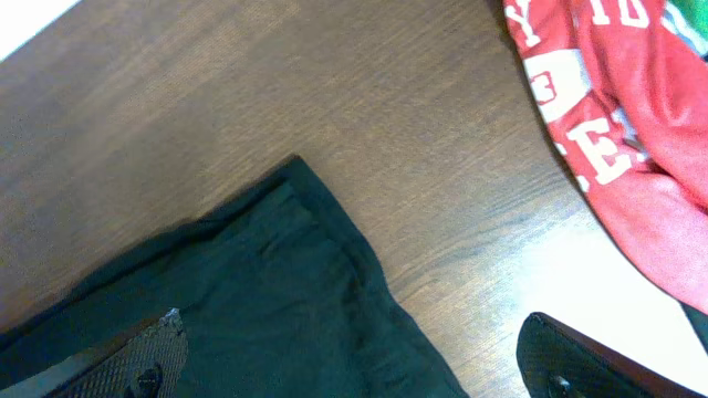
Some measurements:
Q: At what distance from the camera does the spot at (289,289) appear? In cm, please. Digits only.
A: 32.4
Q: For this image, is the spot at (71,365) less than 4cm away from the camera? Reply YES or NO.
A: NO.
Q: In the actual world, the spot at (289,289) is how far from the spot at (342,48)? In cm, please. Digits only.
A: 22.7
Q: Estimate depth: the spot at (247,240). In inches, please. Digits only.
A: 13.0
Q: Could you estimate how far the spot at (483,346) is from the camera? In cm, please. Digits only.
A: 30.7
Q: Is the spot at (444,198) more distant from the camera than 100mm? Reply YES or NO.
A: YES.
